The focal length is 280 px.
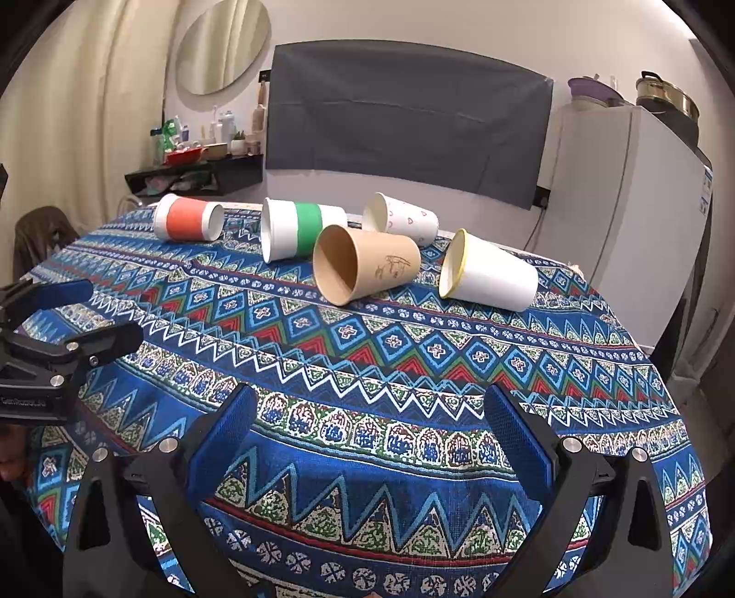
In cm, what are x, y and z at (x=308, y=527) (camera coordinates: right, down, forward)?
(-2.6, 10.1, 9.8)

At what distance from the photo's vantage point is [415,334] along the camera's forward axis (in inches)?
9.10

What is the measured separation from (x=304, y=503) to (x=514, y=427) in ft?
0.326

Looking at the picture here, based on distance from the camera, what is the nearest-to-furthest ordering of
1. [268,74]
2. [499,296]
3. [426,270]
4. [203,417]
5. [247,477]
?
[203,417] < [247,477] < [499,296] < [426,270] < [268,74]

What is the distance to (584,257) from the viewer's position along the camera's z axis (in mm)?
682

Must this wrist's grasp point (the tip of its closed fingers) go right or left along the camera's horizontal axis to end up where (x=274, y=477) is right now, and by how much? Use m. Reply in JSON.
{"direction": "left", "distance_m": 0.047}

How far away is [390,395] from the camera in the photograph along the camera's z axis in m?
0.173

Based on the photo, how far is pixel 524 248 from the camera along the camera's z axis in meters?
1.072

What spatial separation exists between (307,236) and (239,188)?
0.934 meters

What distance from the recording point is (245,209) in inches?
19.35

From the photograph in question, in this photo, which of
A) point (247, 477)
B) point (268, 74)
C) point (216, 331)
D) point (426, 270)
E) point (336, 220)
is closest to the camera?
point (247, 477)

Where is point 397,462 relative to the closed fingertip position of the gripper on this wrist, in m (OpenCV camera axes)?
(0.016, 0.047, 0.005)

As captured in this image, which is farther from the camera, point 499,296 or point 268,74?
point 268,74

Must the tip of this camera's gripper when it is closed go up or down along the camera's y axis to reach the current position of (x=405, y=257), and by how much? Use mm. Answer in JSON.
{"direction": "up", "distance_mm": 81}

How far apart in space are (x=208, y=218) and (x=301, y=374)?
27.1 cm

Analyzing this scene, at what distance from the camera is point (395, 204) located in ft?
1.130

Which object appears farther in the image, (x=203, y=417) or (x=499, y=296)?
(x=499, y=296)

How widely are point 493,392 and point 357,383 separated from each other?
9.7 cm

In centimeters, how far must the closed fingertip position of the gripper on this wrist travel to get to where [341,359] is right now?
7.0

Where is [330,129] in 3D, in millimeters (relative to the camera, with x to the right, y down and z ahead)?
(-144, -712, 973)

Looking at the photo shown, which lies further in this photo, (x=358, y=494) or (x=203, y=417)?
(x=358, y=494)

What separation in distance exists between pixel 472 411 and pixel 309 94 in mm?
1233

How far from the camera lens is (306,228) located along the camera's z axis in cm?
28.7

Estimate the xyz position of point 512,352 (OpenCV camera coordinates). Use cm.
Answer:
(12.8, 4.0, 22.2)

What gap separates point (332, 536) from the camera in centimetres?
9.6

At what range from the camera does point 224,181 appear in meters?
0.901

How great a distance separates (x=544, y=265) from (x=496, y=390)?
1.239 feet
